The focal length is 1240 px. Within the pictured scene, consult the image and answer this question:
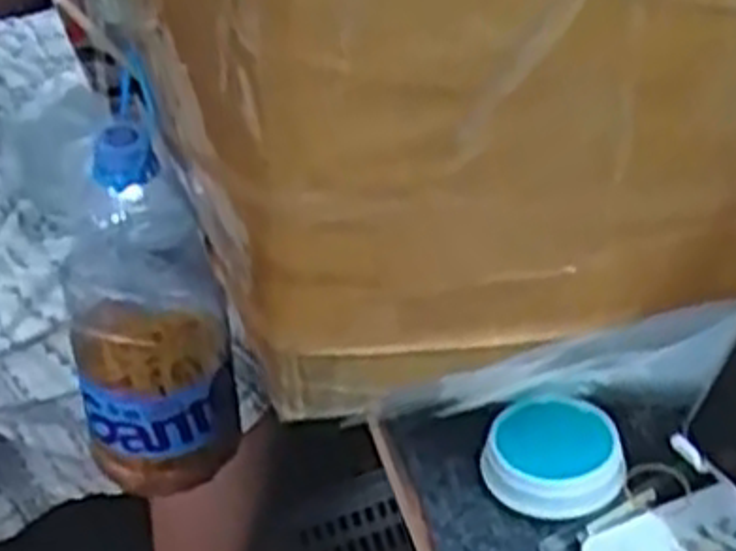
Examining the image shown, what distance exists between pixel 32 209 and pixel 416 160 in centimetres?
60.4

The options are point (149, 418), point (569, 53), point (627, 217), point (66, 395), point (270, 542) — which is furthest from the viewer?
point (270, 542)

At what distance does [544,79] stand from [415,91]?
0.053m

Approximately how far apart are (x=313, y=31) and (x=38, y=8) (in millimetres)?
854

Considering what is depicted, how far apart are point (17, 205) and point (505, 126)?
632 mm

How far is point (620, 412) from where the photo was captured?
581 mm

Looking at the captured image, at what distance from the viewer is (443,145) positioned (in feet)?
1.684

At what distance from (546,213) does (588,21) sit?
0.086 metres

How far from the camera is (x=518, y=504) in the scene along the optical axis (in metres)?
0.526

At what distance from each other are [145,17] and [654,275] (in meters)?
0.269

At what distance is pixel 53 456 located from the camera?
41.73 inches

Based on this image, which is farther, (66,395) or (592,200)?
(66,395)

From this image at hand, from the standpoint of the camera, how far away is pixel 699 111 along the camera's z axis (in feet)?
1.677

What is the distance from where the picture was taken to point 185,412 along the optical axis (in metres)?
0.756

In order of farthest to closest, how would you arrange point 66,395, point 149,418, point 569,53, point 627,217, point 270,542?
1. point 270,542
2. point 66,395
3. point 149,418
4. point 627,217
5. point 569,53

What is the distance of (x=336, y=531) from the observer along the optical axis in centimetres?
122.9

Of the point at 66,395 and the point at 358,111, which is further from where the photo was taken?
the point at 66,395

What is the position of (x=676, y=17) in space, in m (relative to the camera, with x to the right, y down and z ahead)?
(0.121, -0.101, 0.487)

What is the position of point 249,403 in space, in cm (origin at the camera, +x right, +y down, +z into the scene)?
(-9.6, 10.4, 100.4)

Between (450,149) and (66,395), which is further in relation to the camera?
(66,395)

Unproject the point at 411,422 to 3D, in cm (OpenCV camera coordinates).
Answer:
(2.0, 6.9, 58.0)

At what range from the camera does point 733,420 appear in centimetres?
48.0

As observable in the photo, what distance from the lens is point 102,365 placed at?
757 mm
